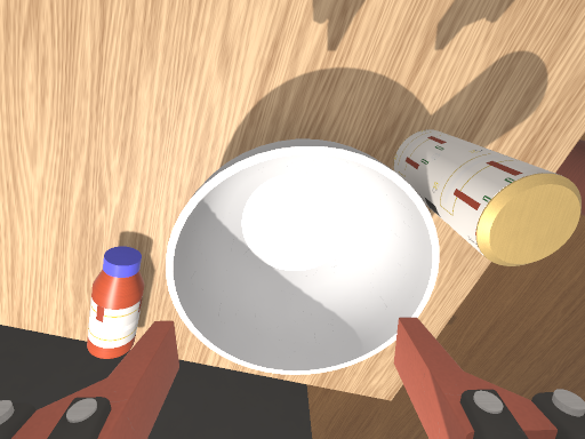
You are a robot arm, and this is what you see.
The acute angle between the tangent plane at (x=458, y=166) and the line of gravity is 0 deg.
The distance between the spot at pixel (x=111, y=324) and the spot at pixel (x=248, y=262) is 137 millimeters.
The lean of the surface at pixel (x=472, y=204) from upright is 0 deg.
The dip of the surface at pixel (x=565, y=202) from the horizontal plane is 0 deg.
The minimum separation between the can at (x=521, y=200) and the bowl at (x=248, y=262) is 7 millimeters.
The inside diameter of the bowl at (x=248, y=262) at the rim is 178 millimeters.
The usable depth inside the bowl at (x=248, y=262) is 88 millimeters.
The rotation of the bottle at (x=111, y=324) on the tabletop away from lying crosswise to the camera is 71 deg.
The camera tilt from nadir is 26 deg.
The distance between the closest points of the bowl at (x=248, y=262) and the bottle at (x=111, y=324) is 62 millimeters.
